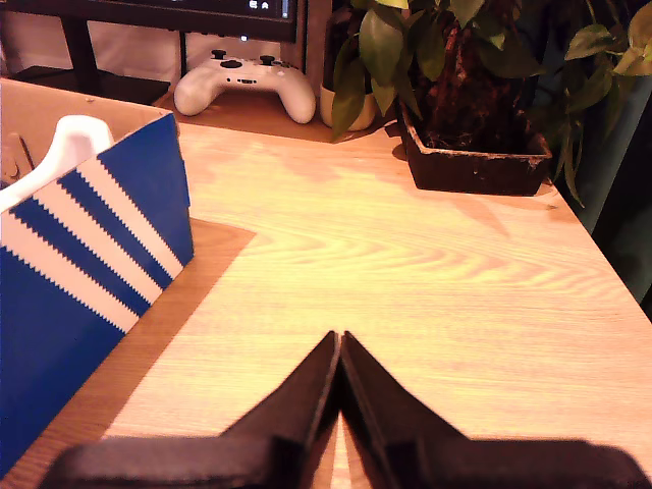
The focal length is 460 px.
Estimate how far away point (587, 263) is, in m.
0.372
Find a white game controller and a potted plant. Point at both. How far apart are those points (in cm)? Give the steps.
White game controller: at (243, 83), depth ≈ 54.3 cm
Potted plant: at (474, 91), depth ≈ 45.5 cm
Gap across the image ≈ 24.5 cm
Depth gap = 54.3 − 45.5 = 8.8 cm
Straight-line distance = √(gap across the image² + depth gap²) = √(24.5² + 8.8²) = 26.0 cm
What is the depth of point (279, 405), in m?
0.088
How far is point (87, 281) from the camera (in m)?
0.230
